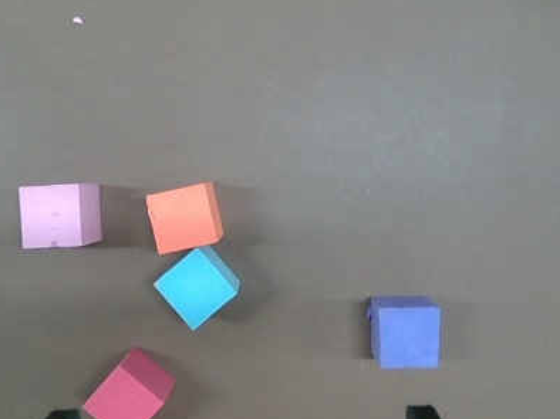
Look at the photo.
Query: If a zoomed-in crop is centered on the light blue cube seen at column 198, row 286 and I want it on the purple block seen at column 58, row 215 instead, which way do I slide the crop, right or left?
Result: left
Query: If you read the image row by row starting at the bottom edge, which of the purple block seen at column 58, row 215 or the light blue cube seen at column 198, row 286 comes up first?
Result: the light blue cube
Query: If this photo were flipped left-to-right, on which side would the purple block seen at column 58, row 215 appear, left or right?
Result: right
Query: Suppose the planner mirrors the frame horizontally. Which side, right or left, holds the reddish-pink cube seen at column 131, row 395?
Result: right
